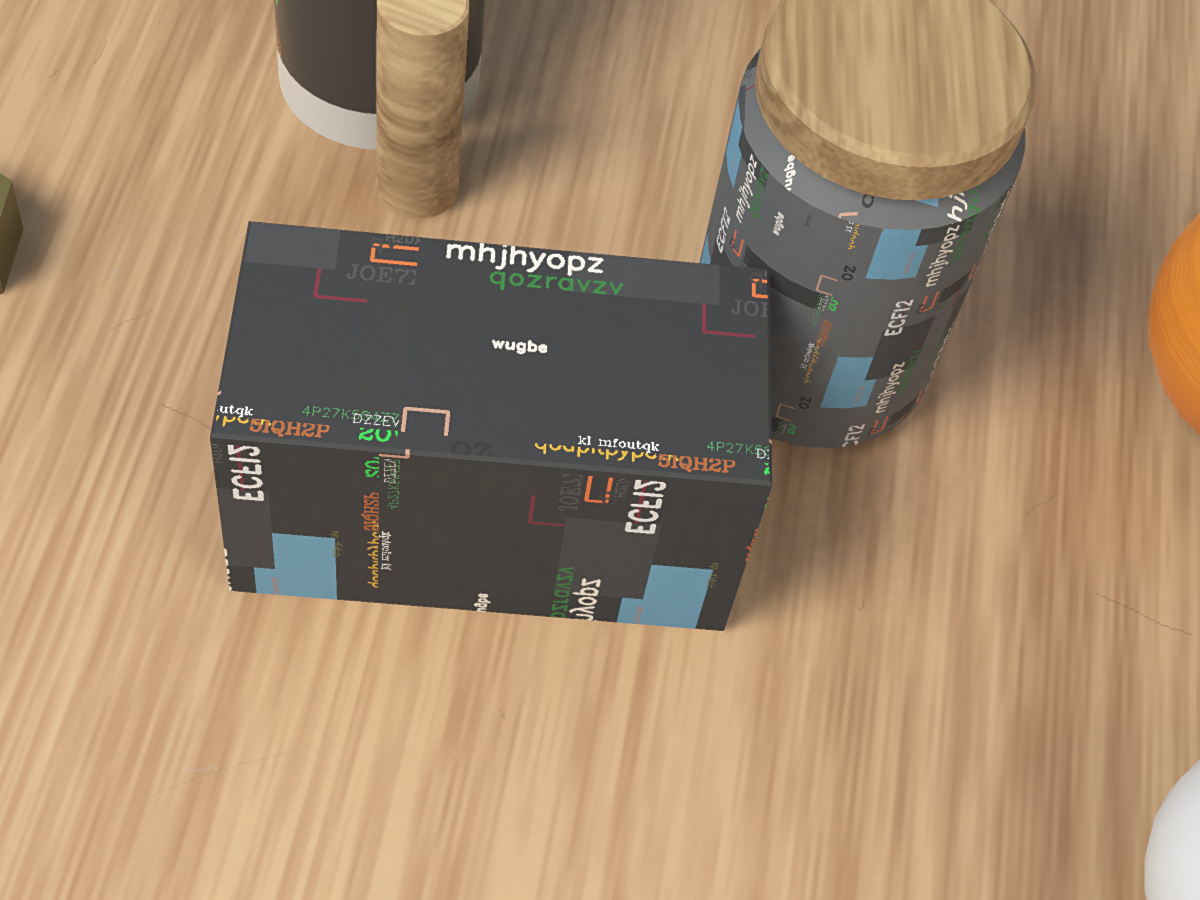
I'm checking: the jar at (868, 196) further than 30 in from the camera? No
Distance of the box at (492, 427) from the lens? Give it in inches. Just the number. 17
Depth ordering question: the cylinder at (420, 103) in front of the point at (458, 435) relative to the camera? No
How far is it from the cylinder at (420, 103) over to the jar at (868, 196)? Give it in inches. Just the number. 5
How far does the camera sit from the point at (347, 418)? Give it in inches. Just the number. 16
